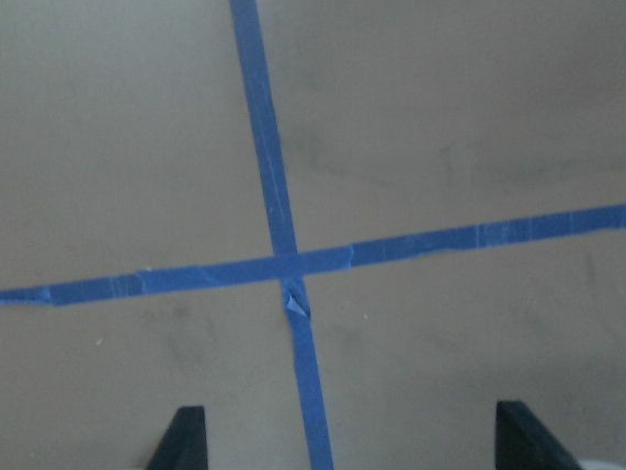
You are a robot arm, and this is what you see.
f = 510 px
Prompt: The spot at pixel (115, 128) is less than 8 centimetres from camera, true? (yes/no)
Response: No.

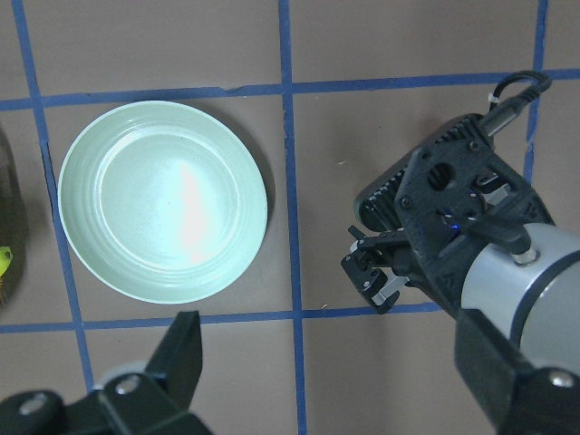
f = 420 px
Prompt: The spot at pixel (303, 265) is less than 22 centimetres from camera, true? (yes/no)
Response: No.

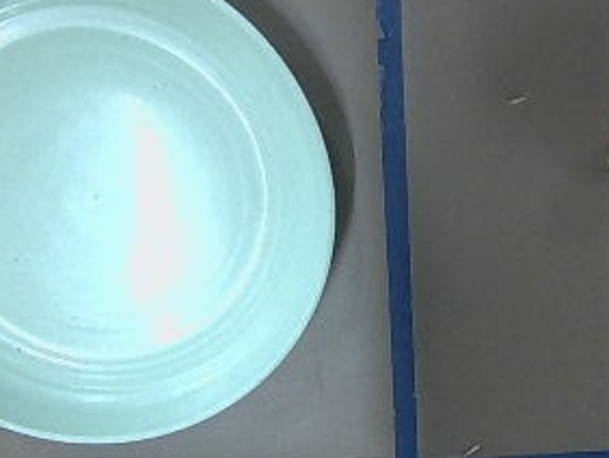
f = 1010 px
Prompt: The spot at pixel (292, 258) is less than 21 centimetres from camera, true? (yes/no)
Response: No.

